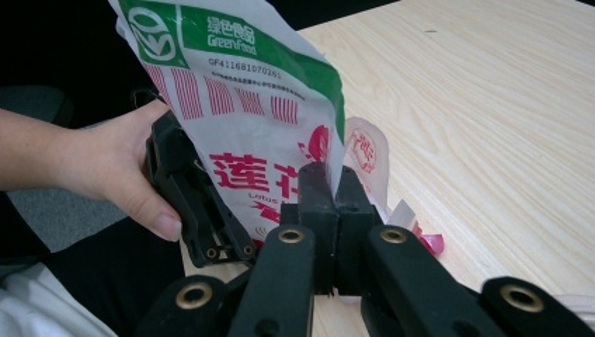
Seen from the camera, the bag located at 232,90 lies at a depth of 9.4cm.
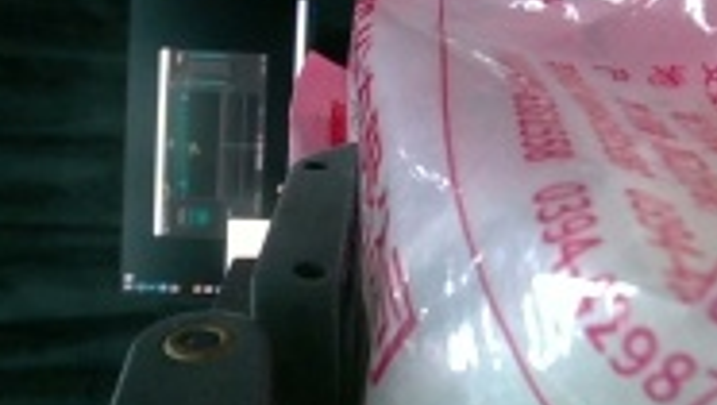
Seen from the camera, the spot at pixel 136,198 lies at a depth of 184.5cm.
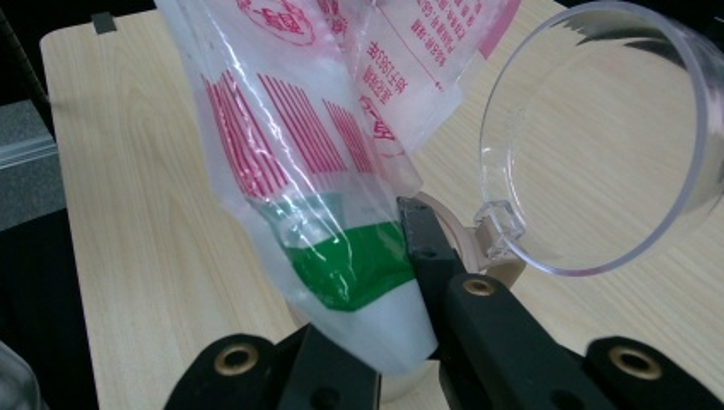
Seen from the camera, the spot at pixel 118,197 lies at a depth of 28.1cm.
